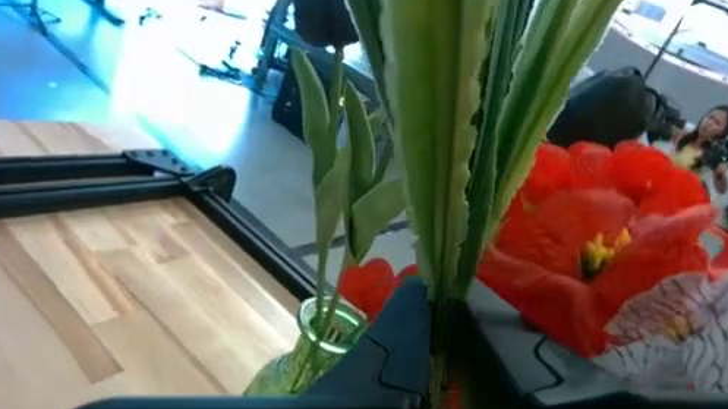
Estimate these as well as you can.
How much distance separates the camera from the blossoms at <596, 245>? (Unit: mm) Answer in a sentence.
The camera sees the blossoms at <596, 245> at a depth of 115 millimeters.
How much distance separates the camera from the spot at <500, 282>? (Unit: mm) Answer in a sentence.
The camera sees the spot at <500, 282> at a depth of 116 millimeters.
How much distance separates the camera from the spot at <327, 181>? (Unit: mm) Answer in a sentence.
The camera sees the spot at <327, 181> at a depth of 240 millimeters.
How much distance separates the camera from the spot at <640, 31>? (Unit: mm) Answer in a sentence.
The camera sees the spot at <640, 31> at a depth of 3679 millimeters.
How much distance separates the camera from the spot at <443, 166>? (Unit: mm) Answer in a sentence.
The camera sees the spot at <443, 166> at a depth of 83 millimeters.
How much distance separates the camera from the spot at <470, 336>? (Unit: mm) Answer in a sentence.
The camera sees the spot at <470, 336> at a depth of 81 millimeters.
